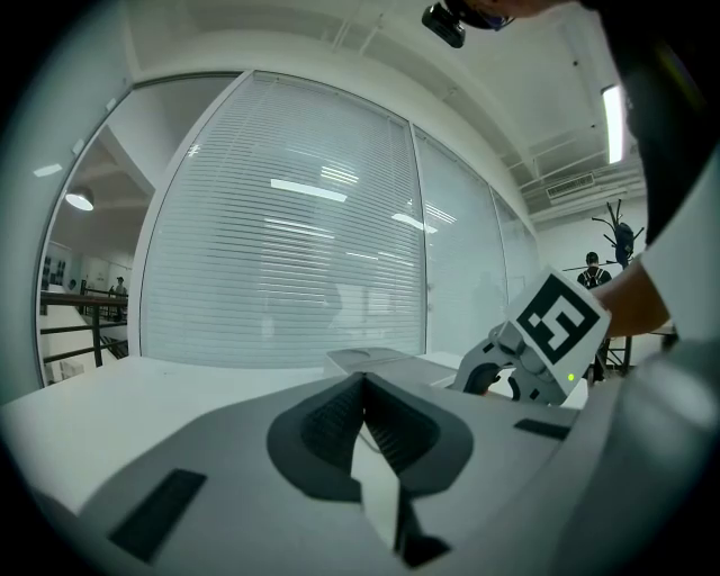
What's the range from the camera to the spot at (253, 168)?

0.458 m

how far away is the spot at (313, 253) from the camera in this shot

0.533 m

Compute the depth of the spot at (227, 388) in camera coordinates.

0.280 m

depth from camera for the spot at (240, 212)

0.437 m

Please tell me the depth of the spot at (380, 433) as seen from the camera.

0.081 m

Please compute the straight-line distance between the spot at (313, 253) and the spot at (253, 168).

0.379 m

The spot at (282, 383): more than 0.21 m from the lens or not? (yes/no)

Yes

